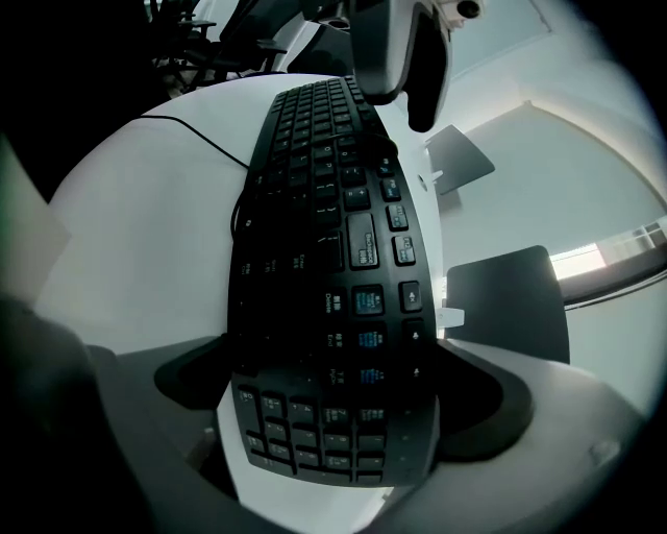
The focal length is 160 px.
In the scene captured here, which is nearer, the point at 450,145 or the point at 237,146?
the point at 237,146

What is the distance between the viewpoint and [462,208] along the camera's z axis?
581 millimetres

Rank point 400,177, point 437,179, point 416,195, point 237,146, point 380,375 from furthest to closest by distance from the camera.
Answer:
point 437,179
point 416,195
point 237,146
point 400,177
point 380,375

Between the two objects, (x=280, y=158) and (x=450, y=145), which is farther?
(x=450, y=145)

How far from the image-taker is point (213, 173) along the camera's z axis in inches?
4.30

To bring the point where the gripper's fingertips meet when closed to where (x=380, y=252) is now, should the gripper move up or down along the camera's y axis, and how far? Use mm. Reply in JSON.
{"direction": "up", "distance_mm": 59}

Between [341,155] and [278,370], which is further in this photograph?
[341,155]

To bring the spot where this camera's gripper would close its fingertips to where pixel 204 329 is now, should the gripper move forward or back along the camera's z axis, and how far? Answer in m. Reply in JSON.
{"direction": "back", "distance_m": 0.019}

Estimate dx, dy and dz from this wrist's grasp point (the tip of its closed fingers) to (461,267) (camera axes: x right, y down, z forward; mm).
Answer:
(308, -42, 202)

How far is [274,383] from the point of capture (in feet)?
0.290

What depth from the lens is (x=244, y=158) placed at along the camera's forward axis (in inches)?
5.07

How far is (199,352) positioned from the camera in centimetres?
6.3

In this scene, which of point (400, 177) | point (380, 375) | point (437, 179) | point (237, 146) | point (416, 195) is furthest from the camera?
point (437, 179)

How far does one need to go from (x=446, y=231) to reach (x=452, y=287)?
423mm

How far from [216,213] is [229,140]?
89mm

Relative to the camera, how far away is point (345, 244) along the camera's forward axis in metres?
0.100

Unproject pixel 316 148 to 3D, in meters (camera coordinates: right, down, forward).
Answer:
(-0.014, -0.097, 0.116)

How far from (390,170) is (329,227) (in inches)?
2.54

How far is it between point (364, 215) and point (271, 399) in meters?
0.144

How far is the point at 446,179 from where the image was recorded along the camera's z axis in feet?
1.670

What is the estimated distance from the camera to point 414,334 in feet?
0.263

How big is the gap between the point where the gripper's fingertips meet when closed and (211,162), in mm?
179

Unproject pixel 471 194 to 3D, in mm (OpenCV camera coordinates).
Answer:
(639, -314, 549)

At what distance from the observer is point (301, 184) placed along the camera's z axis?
111mm

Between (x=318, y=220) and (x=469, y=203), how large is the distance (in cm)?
80.7

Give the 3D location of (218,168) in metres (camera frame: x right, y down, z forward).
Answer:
(-0.104, -0.086, 0.113)

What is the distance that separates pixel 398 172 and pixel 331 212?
2.37 inches
